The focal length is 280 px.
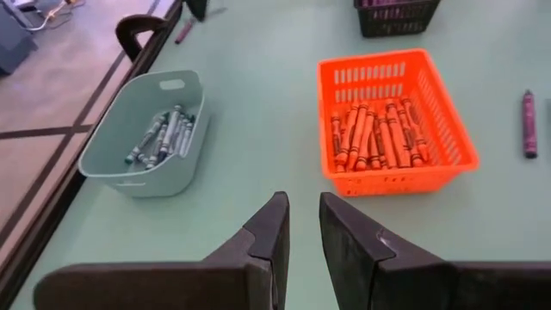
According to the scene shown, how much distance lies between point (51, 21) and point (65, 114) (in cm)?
195.1

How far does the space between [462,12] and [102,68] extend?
2493 millimetres

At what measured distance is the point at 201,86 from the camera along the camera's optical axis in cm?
34.9

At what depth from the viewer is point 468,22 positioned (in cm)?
40.0

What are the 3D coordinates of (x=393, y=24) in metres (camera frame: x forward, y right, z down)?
(0.393, 0.163, -0.189)

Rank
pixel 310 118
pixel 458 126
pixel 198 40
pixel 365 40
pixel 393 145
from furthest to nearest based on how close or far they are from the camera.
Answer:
pixel 198 40, pixel 365 40, pixel 310 118, pixel 393 145, pixel 458 126

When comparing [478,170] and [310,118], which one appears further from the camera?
[310,118]

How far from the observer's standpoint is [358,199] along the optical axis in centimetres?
26.9

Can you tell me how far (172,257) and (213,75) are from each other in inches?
10.97

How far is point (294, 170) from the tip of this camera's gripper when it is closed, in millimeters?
193

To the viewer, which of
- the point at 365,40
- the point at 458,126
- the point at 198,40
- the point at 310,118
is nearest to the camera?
the point at 458,126

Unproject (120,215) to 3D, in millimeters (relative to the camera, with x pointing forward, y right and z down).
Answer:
(306, -174, 64)

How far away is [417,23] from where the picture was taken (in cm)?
39.0

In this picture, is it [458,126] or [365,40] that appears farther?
[365,40]

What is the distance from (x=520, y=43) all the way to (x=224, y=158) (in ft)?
1.332

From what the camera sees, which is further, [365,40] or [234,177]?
[365,40]

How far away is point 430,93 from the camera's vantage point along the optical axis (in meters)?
0.272

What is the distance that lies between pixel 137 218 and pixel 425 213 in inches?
11.50

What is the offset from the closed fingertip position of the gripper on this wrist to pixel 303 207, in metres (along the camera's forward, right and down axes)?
(0.165, 0.015, 0.030)

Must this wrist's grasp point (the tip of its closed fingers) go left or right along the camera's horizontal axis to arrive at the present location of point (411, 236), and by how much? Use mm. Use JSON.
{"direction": "right", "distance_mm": 106}

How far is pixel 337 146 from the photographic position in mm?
293

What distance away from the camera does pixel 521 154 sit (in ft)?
0.881

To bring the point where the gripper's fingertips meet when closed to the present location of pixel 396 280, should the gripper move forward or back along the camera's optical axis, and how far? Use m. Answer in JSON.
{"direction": "back", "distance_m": 0.060}

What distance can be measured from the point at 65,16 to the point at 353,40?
384.1 cm

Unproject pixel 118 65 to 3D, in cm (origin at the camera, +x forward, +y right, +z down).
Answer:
(218.7, -126.4, -73.3)

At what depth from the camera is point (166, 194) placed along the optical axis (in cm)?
30.1

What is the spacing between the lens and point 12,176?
61.97 inches
